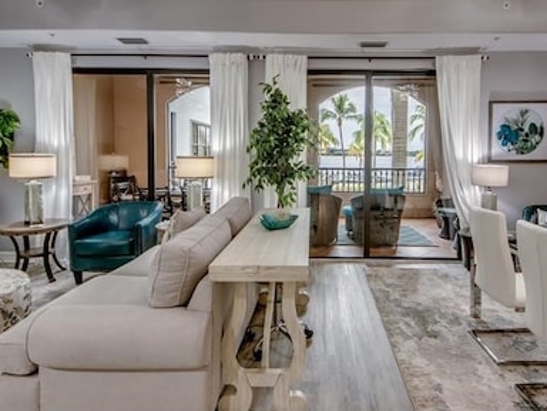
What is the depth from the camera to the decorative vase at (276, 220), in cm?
275.8
